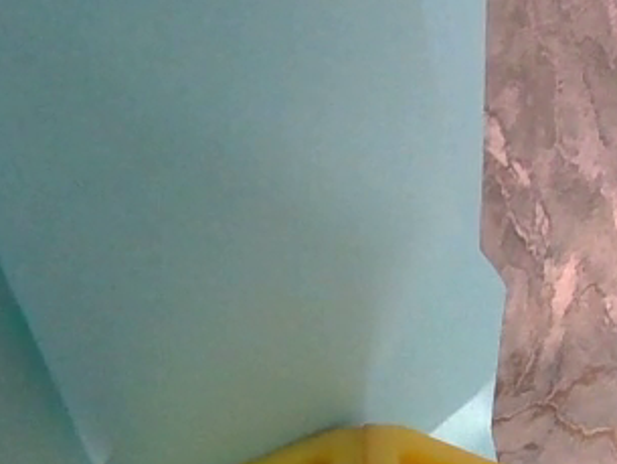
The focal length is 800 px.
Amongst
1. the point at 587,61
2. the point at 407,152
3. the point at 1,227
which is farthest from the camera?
the point at 587,61

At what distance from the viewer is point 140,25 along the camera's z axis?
0.064m

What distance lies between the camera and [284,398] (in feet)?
0.280

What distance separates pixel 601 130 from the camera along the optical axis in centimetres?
11.5

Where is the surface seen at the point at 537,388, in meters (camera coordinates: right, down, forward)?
(0.035, 0.024, 0.121)

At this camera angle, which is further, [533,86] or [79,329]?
[533,86]

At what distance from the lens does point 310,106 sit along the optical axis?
7.7 cm

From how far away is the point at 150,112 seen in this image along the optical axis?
0.219 feet

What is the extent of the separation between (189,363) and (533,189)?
55mm

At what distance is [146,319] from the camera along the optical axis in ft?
0.237

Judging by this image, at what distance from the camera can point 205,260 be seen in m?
0.074

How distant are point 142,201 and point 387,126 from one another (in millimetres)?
29

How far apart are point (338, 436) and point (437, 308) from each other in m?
0.020

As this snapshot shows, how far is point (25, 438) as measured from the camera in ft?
0.226

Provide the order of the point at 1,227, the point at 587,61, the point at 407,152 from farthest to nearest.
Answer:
the point at 587,61
the point at 407,152
the point at 1,227

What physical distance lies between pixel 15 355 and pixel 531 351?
0.252 feet

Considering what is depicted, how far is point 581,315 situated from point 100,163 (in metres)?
0.086

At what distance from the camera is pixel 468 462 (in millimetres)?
81

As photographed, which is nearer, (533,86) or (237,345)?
(237,345)

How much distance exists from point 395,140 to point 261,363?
2.7 cm

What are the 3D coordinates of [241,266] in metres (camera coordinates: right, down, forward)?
(-0.006, 0.003, 0.077)

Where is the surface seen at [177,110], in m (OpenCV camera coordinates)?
(-0.011, -0.010, 0.068)

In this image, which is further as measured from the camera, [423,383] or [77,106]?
[423,383]
